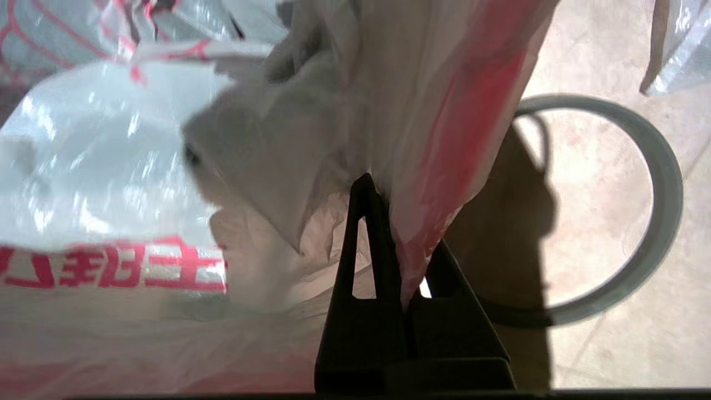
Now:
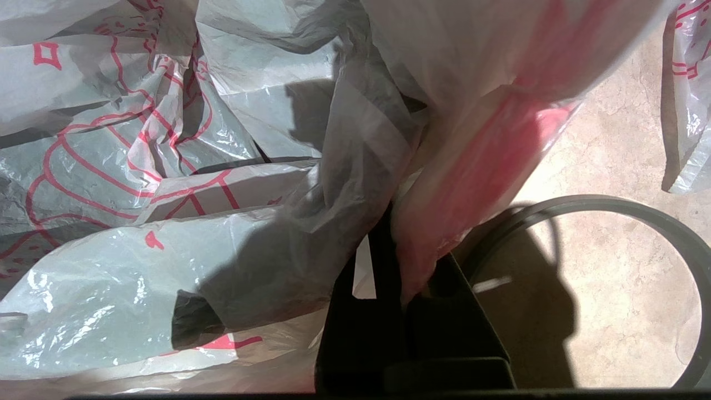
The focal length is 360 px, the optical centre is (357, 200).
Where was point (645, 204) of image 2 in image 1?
[621, 105]
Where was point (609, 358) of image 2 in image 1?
[563, 251]
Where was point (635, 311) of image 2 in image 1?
[593, 209]
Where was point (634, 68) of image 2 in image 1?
out of view
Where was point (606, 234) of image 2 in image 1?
[579, 135]
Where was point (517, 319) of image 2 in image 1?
[485, 213]
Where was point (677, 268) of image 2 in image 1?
[639, 170]
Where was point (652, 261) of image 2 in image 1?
[617, 163]
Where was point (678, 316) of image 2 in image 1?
[630, 214]
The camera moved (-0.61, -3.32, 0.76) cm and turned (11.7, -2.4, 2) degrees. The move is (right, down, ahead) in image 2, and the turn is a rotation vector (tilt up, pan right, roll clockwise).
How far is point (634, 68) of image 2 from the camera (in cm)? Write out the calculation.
Match in image 1: out of view, so can't triangulate
Estimated depth ≈ 32.2 cm
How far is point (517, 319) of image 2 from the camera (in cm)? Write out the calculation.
Match in image 1: (485, 213)
Lens distortion: small
Without the rotation = (485, 213) rotated by (-11.7, 2.4, -2) degrees = (508, 284)
Shift in y = 284 - 319 = -35 px
Pixels from centre = 284 - 200 = 84 px
Depth = (focal length · move down - pixels from centre · move ahead) / shift = (360 · (-3.32) - 84 · 0.76) / (-35) = (-1195.2 - 63.84) / (-35) = -1259.04 / (-35) = 36.0 cm
